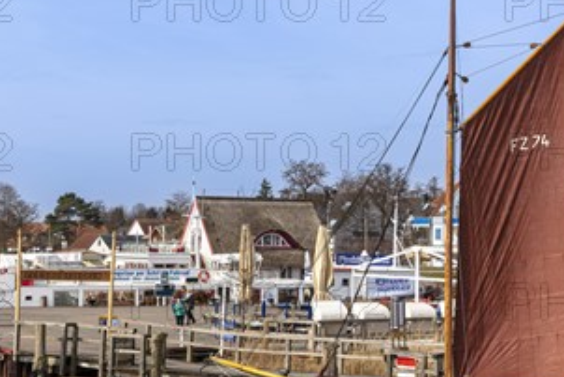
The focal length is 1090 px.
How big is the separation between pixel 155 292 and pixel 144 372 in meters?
33.5

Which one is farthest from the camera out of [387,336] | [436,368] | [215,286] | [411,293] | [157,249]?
[157,249]

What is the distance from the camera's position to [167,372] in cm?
3317

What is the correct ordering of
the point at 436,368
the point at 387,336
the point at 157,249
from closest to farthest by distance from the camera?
the point at 436,368
the point at 387,336
the point at 157,249

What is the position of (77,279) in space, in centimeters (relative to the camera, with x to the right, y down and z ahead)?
(-1282, 569, 6871)

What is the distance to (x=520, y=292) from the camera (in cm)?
2384

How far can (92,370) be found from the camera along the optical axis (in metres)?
36.7

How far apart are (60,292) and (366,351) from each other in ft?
118

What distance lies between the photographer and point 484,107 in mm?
23611

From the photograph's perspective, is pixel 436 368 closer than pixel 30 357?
Yes

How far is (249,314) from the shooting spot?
43741mm

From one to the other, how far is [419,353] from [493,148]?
265 inches

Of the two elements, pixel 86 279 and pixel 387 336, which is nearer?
pixel 387 336

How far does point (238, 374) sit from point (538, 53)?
1390cm

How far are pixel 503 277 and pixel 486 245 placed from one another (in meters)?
0.80

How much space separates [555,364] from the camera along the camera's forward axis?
23.6m

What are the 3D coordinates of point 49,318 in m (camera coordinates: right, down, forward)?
(-11.52, 6.44, 54.31)

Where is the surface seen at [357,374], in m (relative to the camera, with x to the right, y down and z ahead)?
(2.20, 5.40, 31.58)

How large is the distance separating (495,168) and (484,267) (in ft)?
7.34

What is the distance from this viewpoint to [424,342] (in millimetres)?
32298

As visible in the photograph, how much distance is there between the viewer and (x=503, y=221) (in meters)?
24.0

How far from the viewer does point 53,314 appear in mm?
56911

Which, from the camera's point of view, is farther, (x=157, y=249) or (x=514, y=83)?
(x=157, y=249)
